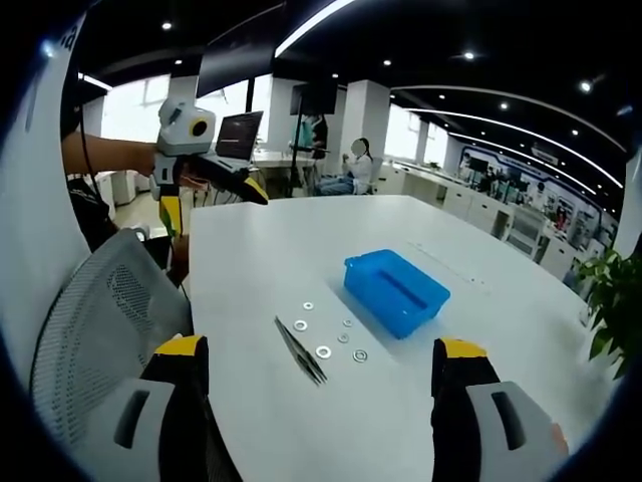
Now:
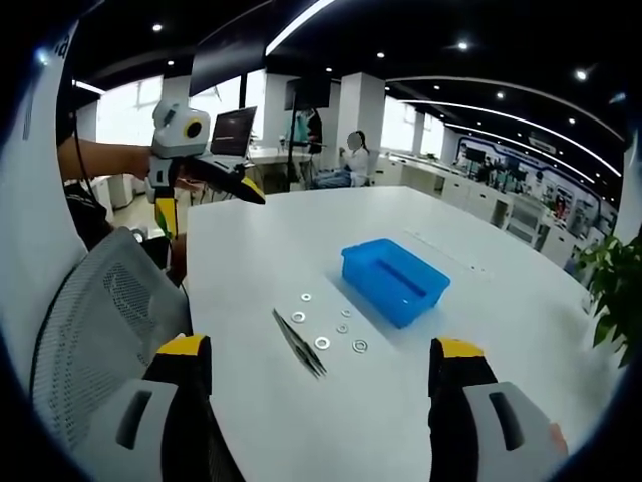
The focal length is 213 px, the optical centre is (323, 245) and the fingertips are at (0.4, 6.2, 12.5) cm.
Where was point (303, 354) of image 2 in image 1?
[304, 361]
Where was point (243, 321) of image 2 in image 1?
[244, 327]
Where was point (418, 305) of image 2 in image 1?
[418, 316]
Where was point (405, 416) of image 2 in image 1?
[404, 423]
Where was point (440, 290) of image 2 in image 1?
[440, 302]
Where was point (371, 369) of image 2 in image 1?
[371, 378]
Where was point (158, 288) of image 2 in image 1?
[159, 289]
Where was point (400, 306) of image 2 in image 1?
[400, 317]
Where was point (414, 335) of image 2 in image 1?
[414, 346]
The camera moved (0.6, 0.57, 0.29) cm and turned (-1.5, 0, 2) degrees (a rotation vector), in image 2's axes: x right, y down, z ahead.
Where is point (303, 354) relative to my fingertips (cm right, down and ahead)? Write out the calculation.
In image 1: (304, 361)
Lens distortion: too large to triangulate
Estimated depth: about 23.9 cm
Right of the camera: about -2.5 cm
Down from the camera: about 13.5 cm
From the fingertips = (right, down, depth) - fingertips = (-2.5, 13.5, 23.9) - (0.4, 6.2, 12.5) = (-2.9, 7.3, 11.4) cm
Is that point where the fingertips would close? no
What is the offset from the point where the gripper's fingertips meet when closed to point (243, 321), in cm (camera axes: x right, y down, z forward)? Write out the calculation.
In image 1: (244, 327)
Lens distortion: small
With the camera's turn undone = (244, 327) rotated by (1.5, 0, -2) degrees = (248, 323)
Parallax in x = 248 - 243 = 5 px, too small to triangulate
Estimated depth: about 27.3 cm
Right of the camera: about -11.3 cm
Down from the camera: about 10.8 cm
From the fingertips = (right, down, depth) - fingertips = (-11.3, 10.8, 27.3) - (0.4, 6.2, 12.5) = (-11.7, 4.6, 14.8) cm
Is that point where the fingertips would close? no
